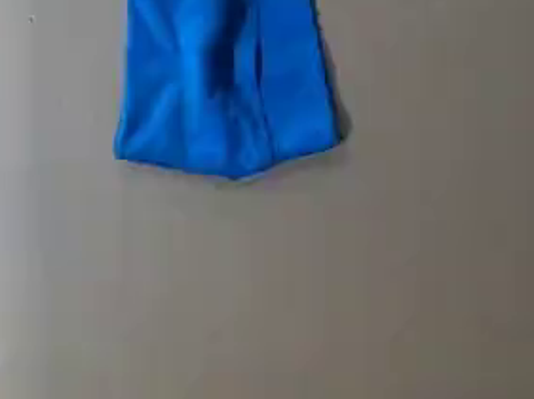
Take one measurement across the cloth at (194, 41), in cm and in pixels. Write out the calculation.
Physical span ≈ 13.7 cm
Endpoints: (128, 51), (316, 23)
Span in pixels = √((316 - 128)² + (51 - 23)²) = 190 px
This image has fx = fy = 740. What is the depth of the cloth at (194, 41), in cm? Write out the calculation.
Distance = focal length × physical span / span in pixels = 740 × 13.7 / 190 = 53.4 cm
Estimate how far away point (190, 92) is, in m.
0.525
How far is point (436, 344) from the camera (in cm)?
59.7
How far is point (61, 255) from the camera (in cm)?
57.8
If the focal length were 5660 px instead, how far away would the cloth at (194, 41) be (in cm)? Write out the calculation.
Distance = focal length × physical span / span in pixels = 5660 × 13.7 / 190 = 408.1 cm
